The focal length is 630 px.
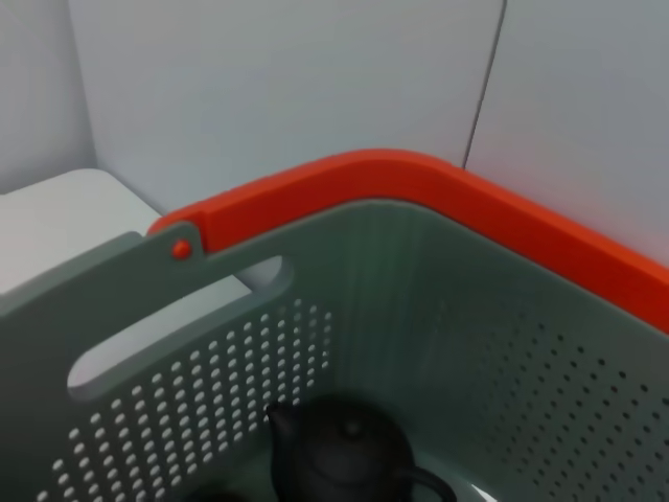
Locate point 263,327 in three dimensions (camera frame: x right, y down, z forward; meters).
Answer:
(-0.041, 0.039, 0.334)

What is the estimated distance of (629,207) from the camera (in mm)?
277

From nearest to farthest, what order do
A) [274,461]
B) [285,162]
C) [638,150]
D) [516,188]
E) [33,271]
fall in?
[638,150] → [516,188] → [274,461] → [285,162] → [33,271]

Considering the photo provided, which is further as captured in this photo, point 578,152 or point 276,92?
point 276,92

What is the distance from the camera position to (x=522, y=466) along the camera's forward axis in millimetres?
362

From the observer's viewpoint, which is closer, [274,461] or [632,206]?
[632,206]

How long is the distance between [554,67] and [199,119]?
0.931ft

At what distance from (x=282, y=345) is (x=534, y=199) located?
154 millimetres

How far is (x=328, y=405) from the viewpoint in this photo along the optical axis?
0.370 meters

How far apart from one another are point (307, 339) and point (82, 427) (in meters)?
0.131

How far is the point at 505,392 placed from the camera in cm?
34.5

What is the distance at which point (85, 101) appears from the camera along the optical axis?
605mm

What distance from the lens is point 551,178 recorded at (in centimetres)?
29.8

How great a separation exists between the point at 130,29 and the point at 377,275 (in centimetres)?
29.2

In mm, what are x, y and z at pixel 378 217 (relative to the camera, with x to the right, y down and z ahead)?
(20, -19, 328)

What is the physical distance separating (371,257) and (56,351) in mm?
164

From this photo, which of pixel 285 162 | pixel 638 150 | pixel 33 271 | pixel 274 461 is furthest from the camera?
pixel 33 271

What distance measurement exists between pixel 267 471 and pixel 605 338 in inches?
8.35

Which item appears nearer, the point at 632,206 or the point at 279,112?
the point at 632,206

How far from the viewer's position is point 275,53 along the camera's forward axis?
0.390 meters

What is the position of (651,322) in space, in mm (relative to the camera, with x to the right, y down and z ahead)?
(131, 29, 270)

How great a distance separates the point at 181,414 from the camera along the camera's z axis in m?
0.322

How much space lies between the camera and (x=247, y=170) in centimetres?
46.3
